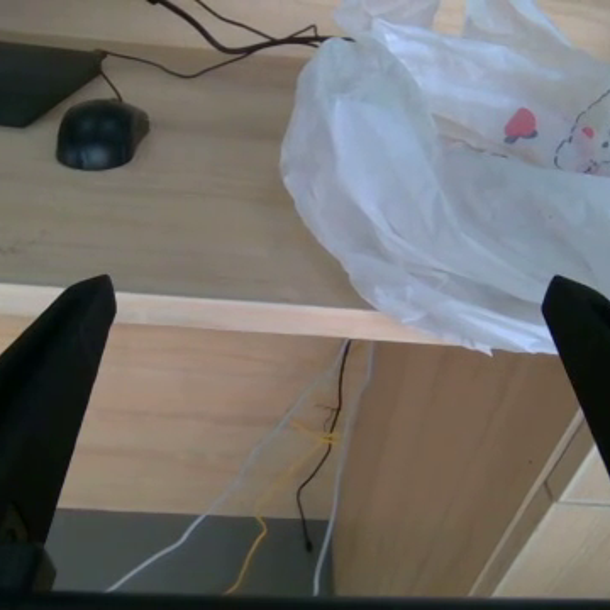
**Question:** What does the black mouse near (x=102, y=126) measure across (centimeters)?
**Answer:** Probably around 5.7 cm.

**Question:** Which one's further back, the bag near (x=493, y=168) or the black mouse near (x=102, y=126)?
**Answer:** The black mouse is farther.

